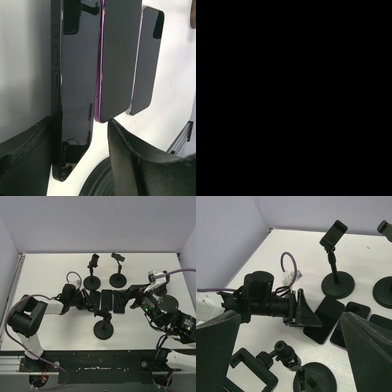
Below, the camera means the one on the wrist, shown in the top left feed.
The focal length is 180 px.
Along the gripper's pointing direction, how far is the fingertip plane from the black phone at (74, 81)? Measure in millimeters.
13 mm
